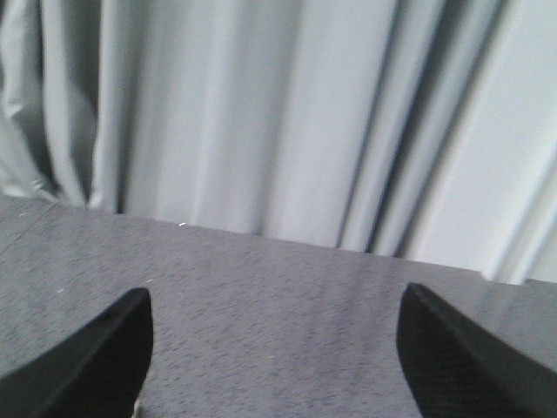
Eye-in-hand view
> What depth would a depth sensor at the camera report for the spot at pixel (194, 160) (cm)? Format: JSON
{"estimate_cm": 63.0}
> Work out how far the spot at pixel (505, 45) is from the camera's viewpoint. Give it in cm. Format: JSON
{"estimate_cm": 55.1}
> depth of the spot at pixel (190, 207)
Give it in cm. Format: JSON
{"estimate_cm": 65.8}
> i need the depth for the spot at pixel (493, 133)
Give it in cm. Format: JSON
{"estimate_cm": 60.0}
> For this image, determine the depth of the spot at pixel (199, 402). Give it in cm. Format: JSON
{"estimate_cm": 37.9}
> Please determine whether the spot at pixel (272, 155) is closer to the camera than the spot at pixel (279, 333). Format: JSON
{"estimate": false}
